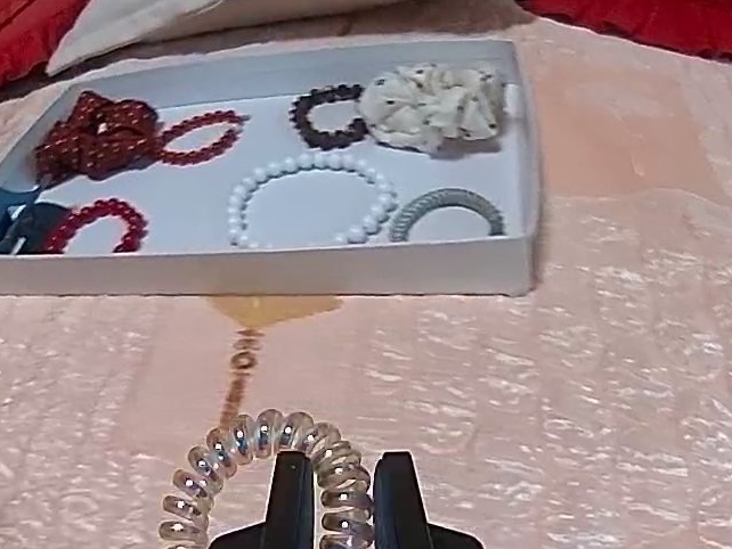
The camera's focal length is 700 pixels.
Moving the cream scrunchie over to the white tray at pixel (184, 255) requires a horizontal shift in the frame to the left.
Along the image's vertical axis, the white tray at pixel (184, 255) is displaced from the cream scrunchie in this direction: down.
